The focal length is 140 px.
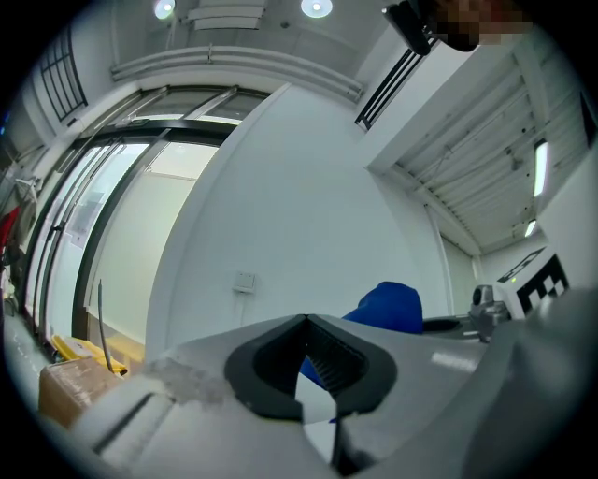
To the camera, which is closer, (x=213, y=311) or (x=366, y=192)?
(x=213, y=311)

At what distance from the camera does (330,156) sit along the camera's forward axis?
103.3 cm

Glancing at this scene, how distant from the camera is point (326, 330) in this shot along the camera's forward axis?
78mm

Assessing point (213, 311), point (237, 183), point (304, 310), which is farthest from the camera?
point (237, 183)

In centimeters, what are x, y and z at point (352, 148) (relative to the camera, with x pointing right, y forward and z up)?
(51.6, 125.7, 97.4)

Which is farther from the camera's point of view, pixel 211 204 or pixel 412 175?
pixel 412 175

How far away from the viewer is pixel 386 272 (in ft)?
2.624

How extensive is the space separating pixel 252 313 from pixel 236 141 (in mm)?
1016

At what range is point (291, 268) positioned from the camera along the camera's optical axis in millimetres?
615

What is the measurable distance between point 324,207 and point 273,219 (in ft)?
1.050

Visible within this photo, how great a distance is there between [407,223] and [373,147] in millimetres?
783

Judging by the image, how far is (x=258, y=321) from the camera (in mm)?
492

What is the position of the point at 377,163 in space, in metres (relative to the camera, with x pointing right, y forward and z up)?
(0.701, 1.123, 0.738)

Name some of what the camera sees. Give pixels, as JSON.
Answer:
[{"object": "cloth", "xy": [388, 306]}]

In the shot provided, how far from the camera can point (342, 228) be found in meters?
0.795

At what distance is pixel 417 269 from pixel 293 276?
101.0 cm

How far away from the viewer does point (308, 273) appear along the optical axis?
0.633 metres

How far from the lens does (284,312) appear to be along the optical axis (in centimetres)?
53.7
